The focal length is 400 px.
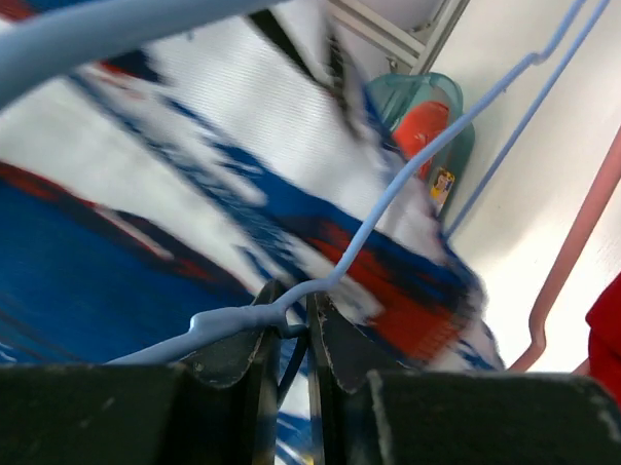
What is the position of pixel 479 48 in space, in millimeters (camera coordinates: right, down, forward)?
(255, -277, 604)

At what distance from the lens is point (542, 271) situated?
44.9cm

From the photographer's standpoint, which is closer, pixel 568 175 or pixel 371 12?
pixel 568 175

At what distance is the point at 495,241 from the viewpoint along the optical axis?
506 millimetres

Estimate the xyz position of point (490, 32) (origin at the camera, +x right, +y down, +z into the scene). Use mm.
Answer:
(268, -298, 595)

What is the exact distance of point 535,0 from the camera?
0.545 metres

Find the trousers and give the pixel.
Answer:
(131, 239)

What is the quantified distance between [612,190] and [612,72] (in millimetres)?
137

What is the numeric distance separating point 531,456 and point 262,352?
2.38 inches

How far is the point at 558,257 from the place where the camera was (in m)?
0.438

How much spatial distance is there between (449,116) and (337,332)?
19.92 inches

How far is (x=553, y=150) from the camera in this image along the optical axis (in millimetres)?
471

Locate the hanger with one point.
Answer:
[385, 201]

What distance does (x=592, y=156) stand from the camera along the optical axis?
1.427 feet

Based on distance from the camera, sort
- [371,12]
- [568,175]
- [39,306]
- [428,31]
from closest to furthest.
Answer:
1. [39,306]
2. [568,175]
3. [371,12]
4. [428,31]

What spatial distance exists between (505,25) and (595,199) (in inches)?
12.05

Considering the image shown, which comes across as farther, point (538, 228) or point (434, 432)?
point (538, 228)

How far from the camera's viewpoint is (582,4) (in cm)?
48.9

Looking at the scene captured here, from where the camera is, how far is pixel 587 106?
452 millimetres
